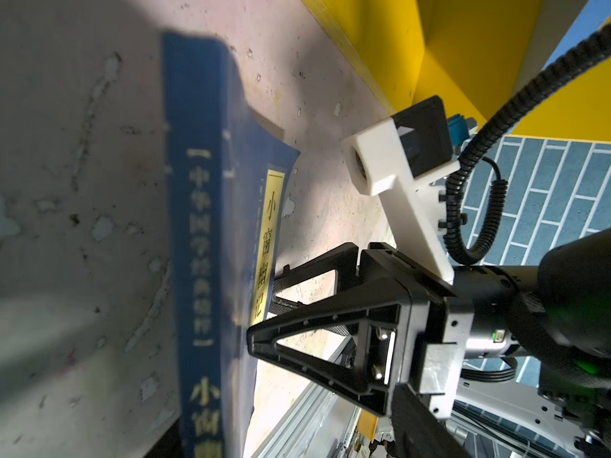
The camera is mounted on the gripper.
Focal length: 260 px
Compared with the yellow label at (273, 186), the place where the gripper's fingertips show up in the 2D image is lower.
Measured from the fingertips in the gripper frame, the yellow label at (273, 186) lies 0.016 metres left, 0.051 metres up and 0.089 metres forward.
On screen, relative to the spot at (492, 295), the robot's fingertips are lower.
